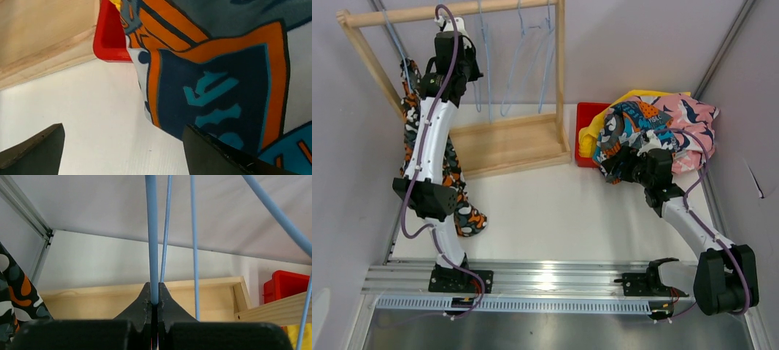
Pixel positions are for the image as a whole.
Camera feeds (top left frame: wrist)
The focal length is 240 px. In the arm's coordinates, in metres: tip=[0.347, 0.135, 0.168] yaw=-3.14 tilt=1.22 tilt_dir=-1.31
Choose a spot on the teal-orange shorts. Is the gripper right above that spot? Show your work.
Teal-orange shorts: pixel (216, 66)
Where the gripper would land: (199, 158)
Offset right in the picture ≈ 0.057 m
Offset up in the picture ≈ 0.045 m
Picture right, in the arm's axes = (cos(yaw), sin(yaw)) = (cos(-3.14), sin(-3.14)) = (-1.000, -0.002)
Picture up, in the arm's axes = (-sin(yaw), cos(yaw)) = (0.002, -1.000)
Move = offset right · picture right + offset up · picture up = 0.057 · (-1.000, -0.002) + 0.045 · (0.002, -1.000) = (-0.057, -0.045) m
Goal = tip + move = (0.347, 0.135) + (-0.057, -0.045) = (0.290, 0.090) m
Distance to move = √((-0.057)² + (-0.045)²) = 0.073 m
Lined up (within 0.02 m)? 0.073 ≥ 0.02, so no
